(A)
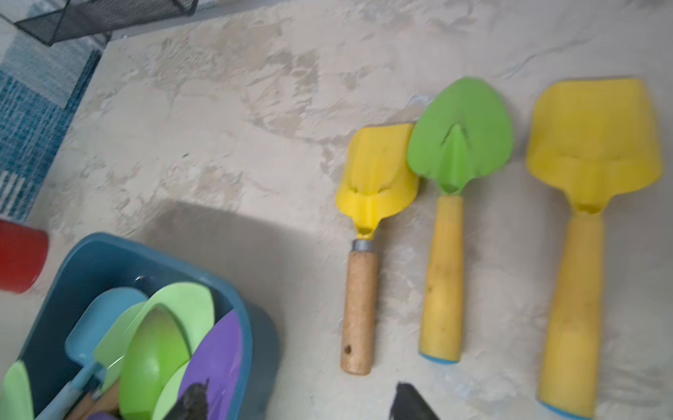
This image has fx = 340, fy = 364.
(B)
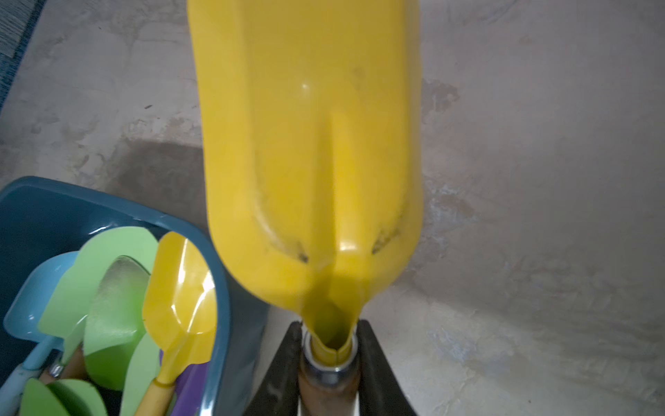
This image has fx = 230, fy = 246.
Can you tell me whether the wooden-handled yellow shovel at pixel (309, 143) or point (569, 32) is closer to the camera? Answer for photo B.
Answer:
the wooden-handled yellow shovel at pixel (309, 143)
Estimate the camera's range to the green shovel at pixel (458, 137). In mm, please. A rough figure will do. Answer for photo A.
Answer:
257 mm
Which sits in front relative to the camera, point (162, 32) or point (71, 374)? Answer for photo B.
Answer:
point (71, 374)
